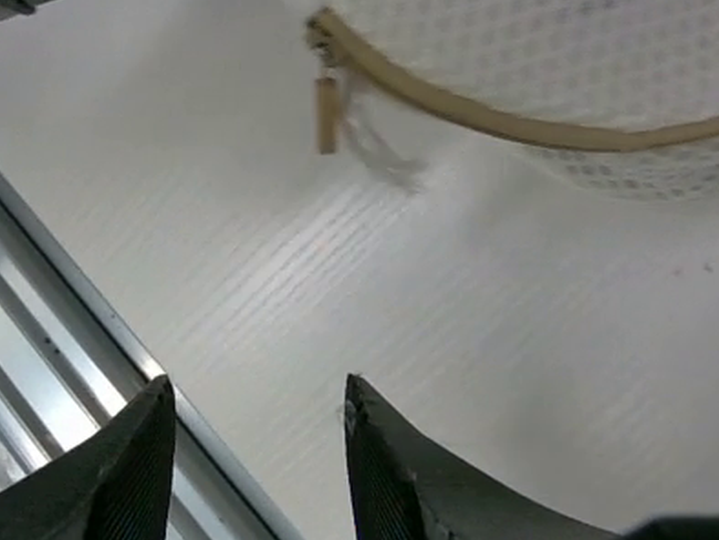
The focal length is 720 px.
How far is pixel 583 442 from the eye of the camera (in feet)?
0.79

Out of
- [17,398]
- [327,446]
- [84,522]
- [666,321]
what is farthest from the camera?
[17,398]

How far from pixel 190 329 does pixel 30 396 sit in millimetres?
86

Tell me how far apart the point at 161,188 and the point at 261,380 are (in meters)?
0.09

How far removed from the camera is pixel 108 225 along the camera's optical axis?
0.28 meters

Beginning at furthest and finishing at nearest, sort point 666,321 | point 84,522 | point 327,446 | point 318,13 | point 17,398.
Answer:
point 17,398, point 327,446, point 666,321, point 318,13, point 84,522

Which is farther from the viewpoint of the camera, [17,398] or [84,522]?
[17,398]

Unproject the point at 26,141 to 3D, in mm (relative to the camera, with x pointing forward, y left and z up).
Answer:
(295, 144, 56)

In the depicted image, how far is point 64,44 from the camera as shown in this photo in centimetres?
29.0

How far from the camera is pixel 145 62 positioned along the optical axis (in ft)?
0.92

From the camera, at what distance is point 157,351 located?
280 millimetres

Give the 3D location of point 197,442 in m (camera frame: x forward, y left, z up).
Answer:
(0.276, 0.064, -0.069)

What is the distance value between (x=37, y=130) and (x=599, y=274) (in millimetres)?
230

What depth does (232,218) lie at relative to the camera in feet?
0.89

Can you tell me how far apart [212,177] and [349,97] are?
0.06 m

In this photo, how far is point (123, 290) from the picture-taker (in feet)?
0.93

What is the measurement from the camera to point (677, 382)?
23.5 centimetres

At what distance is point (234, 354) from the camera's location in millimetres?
272

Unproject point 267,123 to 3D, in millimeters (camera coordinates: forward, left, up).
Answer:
(268, 35, 55)

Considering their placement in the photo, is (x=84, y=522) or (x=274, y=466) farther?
(x=274, y=466)

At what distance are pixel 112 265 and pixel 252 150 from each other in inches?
3.01

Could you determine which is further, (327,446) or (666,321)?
(327,446)

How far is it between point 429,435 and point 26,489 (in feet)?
0.60
